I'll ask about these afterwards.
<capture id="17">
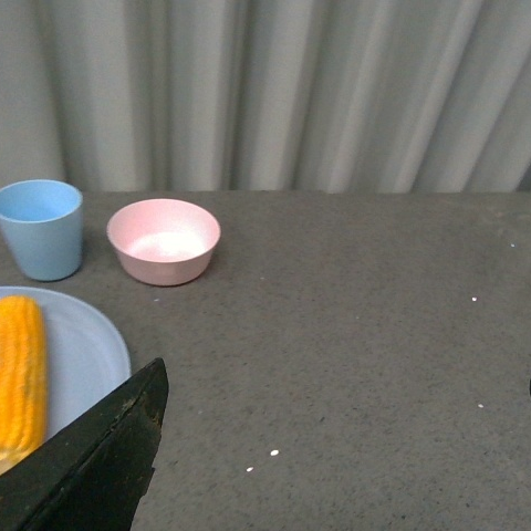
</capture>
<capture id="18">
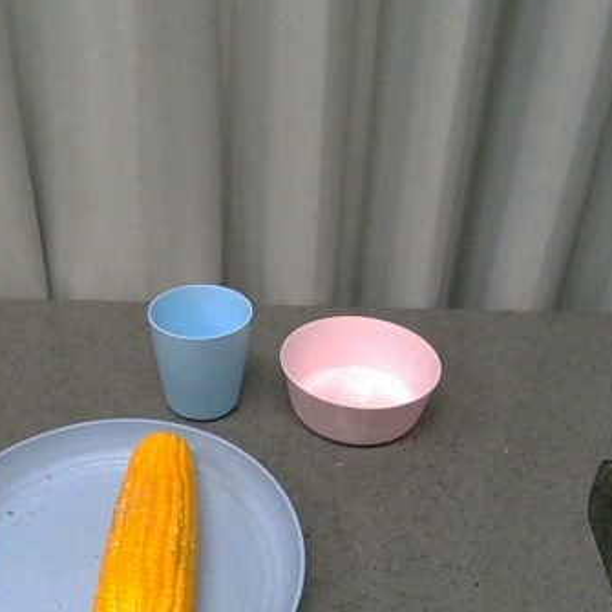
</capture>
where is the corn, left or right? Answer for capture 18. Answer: left
